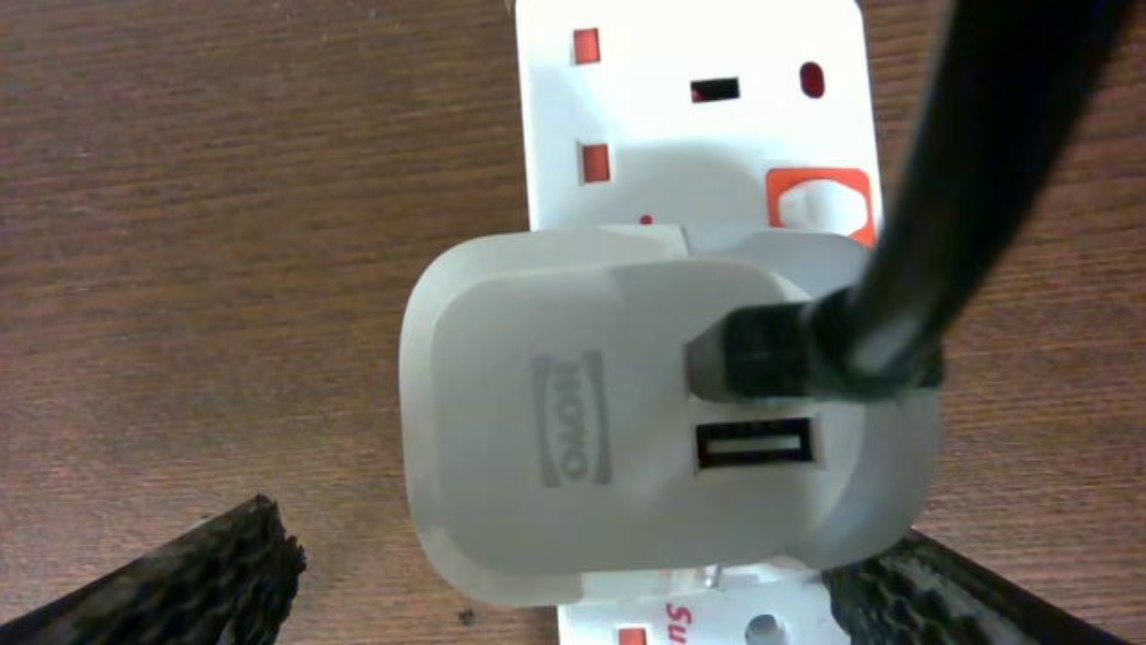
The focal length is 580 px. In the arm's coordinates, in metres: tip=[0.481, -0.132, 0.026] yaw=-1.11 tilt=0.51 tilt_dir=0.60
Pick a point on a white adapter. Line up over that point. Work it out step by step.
White adapter: at (663, 430)
Going straight down, the gripper lands at: (566, 533)
Gap right in the picture: about 0.014 m
Gap up in the picture: about 0.019 m
Picture right, in the arm's axes = (cos(yaw), sin(yaw)) = (cos(-1.11), sin(-1.11)) = (0.445, -0.896)
Picture up, in the arm's axes = (-sin(yaw), cos(yaw)) = (0.896, 0.445)
Move = gap right * picture right + gap up * picture up = 0.014 * (0.445, -0.896) + 0.019 * (0.896, 0.445) = (0.023, -0.004) m
New position = tip + move = (0.481, -0.132) + (0.023, -0.004) = (0.504, -0.136) m
Distance to move = sqrt(0.023^2 + (-0.004)^2) = 0.023 m
Lined up already (within 0.02 m)? 0.023 >= 0.02, so no
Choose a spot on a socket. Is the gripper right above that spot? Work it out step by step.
Socket: at (697, 108)
Going straight down, the gripper lands at: (566, 533)
Gap right in the picture: about 0.024 m
Gap up in the picture: about 0.077 m
Picture right, in the arm's axes = (cos(yaw), sin(yaw)) = (cos(-1.11), sin(-1.11)) = (0.445, -0.896)
Picture up, in the arm's axes = (-sin(yaw), cos(yaw)) = (0.896, 0.445)
Move = gap right * picture right + gap up * picture up = 0.024 * (0.445, -0.896) + 0.077 * (0.896, 0.445) = (0.080, 0.013) m
New position = tip + move = (0.481, -0.132) + (0.080, 0.013) = (0.561, -0.119) m
Distance to move = sqrt(0.080^2 + 0.013^2) = 0.081 m
Lined up (within 0.02 m)? 0.081 >= 0.02, so no
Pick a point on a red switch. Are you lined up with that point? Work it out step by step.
Red switch: at (822, 197)
Going straight down, the gripper lands at: (566, 533)
Gap right in the picture: about 0.047 m
Gap up in the picture: about 0.059 m
Picture right, in the arm's axes = (cos(yaw), sin(yaw)) = (cos(-1.11), sin(-1.11)) = (0.445, -0.896)
Picture up, in the arm's axes = (-sin(yaw), cos(yaw)) = (0.896, 0.445)
Move = gap right * picture right + gap up * picture up = 0.047 * (0.445, -0.896) + 0.059 * (0.896, 0.445) = (0.074, -0.016) m
New position = tip + move = (0.481, -0.132) + (0.074, -0.016) = (0.555, -0.148) m
Distance to move = sqrt(0.074^2 + (-0.016)^2) = 0.076 m
Lined up (within 0.02 m)? 0.076 >= 0.02, so no
